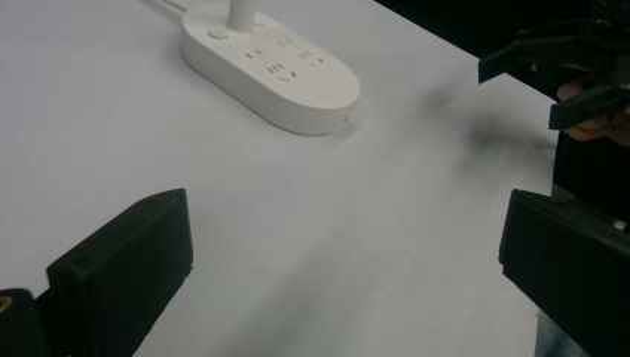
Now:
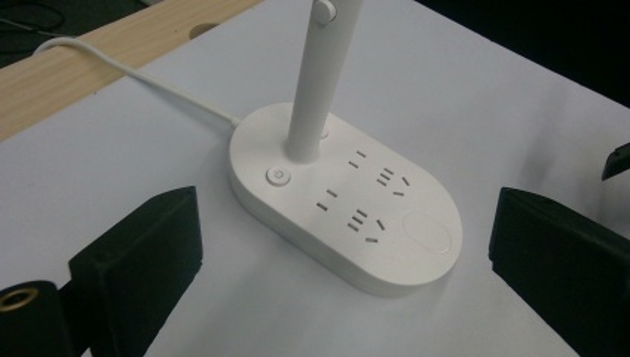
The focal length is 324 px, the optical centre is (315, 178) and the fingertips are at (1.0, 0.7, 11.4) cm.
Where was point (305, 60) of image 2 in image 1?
out of view
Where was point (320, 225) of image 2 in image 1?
[244, 64]
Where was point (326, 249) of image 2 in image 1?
[246, 80]
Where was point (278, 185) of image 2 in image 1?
[217, 38]
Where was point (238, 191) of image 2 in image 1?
[185, 46]
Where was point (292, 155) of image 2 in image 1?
[231, 26]
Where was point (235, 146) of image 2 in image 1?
[187, 15]
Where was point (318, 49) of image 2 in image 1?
out of view
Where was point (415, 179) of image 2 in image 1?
[327, 61]
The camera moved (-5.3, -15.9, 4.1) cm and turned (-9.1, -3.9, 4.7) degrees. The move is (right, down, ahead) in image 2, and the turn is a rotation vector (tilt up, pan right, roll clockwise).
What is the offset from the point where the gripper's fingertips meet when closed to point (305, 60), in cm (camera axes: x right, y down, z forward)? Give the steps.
In image 1: out of view, so can't triangulate
Estimated depth ≈ 16.4 cm
Right of the camera = (x − centre x) × depth ÷ focal length = (305 − 315) × 16.4 ÷ 324 = -0.5 cm
Down from the camera = (y − centre y) × depth ÷ focal length = (60 − 178) × 16.4 ÷ 324 = -6.0 cm
Offset = (right, down, depth) − fingertips = (-0.5, -6.0, 16.4) − (1.0, 0.7, 11.4) = (-1.5, -6.7, 5.0) cm
Between the fingers? no
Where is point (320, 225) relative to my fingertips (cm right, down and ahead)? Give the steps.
In image 1: (244, 64)
Lens distortion: small
Corrected for the turn = (244, 64) rotated by (9.1, 3.9, -4.7) degrees = (251, 10)
Shift in y = 10 − 225 = -215 px
Pixels from centre = 10 − 178 = -168 px
Depth = (focal length × move down − pixels from centre × move ahead) ÷ shift = (324 × (-15.9) − (-168) × 4.1) ÷ (-215) = (-5151.6 − (-688.8)) ÷ (-215) = -4462.8 ÷ (-215) = 20.8 cm
Right of the camera = (x − centre x) × depth ÷ focal length = (320 − 315) × 20.8 ÷ 324 = 0.3 cm
Down from the camera = (y − centre y) × depth ÷ focal length = (225 − 178) × 20.8 ÷ 324 = 3.0 cm
Offset = (right, down, depth) − fingertips = (0.3, 3.0, 20.8) − (1.0, 0.7, 11.4) = (-0.7, 2.3, 9.4) cm
Between the fingers? no
